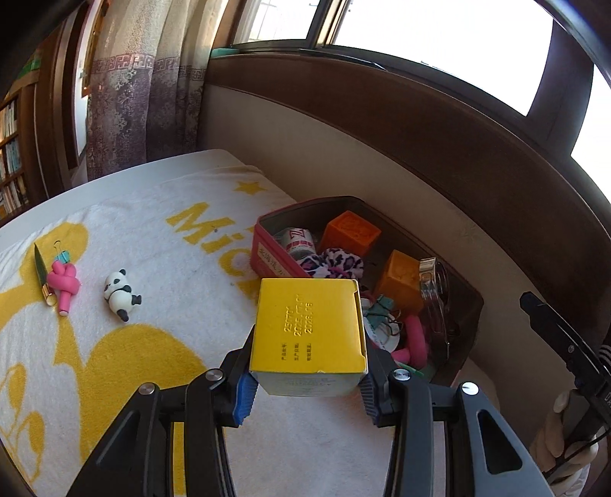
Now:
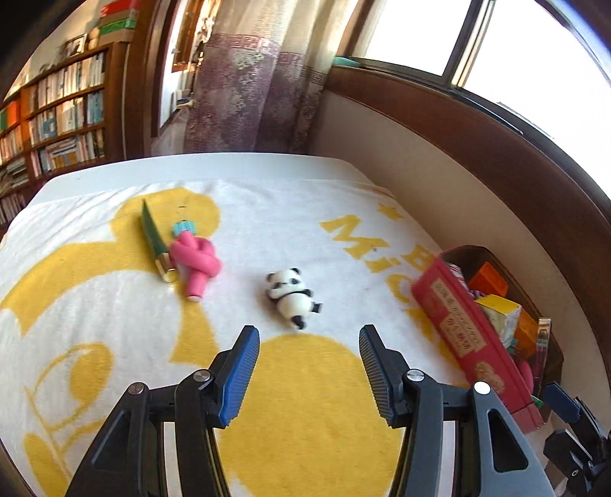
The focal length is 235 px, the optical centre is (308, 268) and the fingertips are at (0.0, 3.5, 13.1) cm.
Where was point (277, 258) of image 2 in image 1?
[122, 263]
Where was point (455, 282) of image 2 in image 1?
[273, 243]
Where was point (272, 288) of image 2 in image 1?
[104, 291]
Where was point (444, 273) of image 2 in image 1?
[263, 237]
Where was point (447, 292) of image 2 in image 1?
[269, 255]
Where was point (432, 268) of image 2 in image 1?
[255, 235]
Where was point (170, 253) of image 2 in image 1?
[48, 283]
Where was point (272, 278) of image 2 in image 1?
[106, 282]
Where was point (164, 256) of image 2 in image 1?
[44, 287]
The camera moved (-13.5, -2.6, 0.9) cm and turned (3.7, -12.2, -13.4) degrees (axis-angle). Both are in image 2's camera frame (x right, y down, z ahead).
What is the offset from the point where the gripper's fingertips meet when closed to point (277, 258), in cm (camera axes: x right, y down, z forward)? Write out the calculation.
In image 1: (122, 263)
Lens distortion: too large to triangulate
Depth ≈ 25.2 cm
Right of the camera = (x - centre x) · depth / focal length = (277 - 308) · 25.2 / 235 = -3.3 cm
Down from the camera = (y - centre y) · depth / focal length = (258 - 268) · 25.2 / 235 = -1.1 cm
From the fingertips = (right, down, depth) - fingertips = (-3.3, -1.1, 25.2) - (0.0, 3.5, 13.1) = (-3.3, -4.6, 12.1) cm
Is that point where the fingertips would close? no
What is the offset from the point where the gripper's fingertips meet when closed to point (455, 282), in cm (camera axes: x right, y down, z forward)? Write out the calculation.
In image 1: (273, 243)
Lens distortion: too large to triangulate
Depth ≈ 20.9 cm
Right of the camera ≈ 15.2 cm
Down from the camera ≈ 1.4 cm
From the fingertips = (right, down, depth) - fingertips = (15.2, 1.4, 20.9) - (0.0, 3.5, 13.1) = (15.2, -2.1, 7.8) cm
Is that point where the fingertips would close? no
